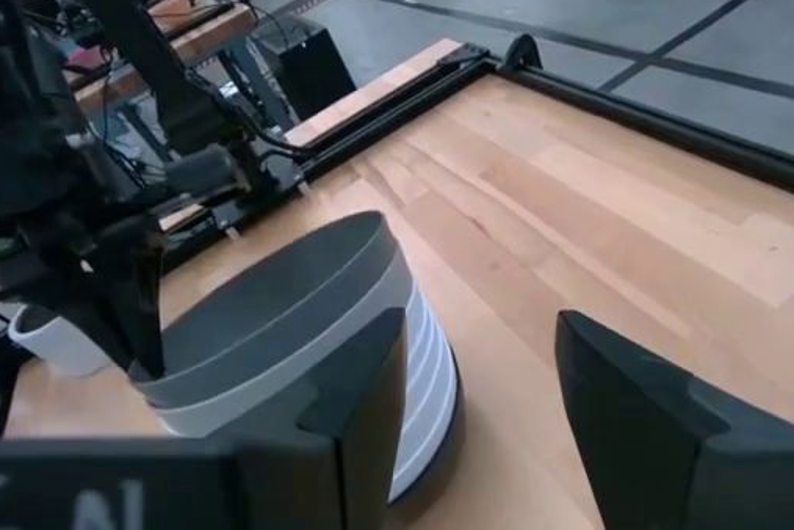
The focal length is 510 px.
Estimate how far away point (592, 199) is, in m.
0.47
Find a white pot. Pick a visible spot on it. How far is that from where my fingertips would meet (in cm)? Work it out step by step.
Where the fingertips would meet: at (495, 336), depth: about 10.9 cm
White pot: at (44, 334), depth: about 50.4 cm
Ahead = object depth - fingertip depth = 50.4 - 10.9 = 39.5 cm
Right of the fingertips: about -41.4 cm
Down from the fingertips: about 6.7 cm
Total distance = sqrt(ahead^2 + right^2 + down^2) = sqrt(39.5^2 + (-41.4)^2 + 6.7^2) = 57.6 cm
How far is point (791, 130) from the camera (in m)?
1.69
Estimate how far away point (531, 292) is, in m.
0.42
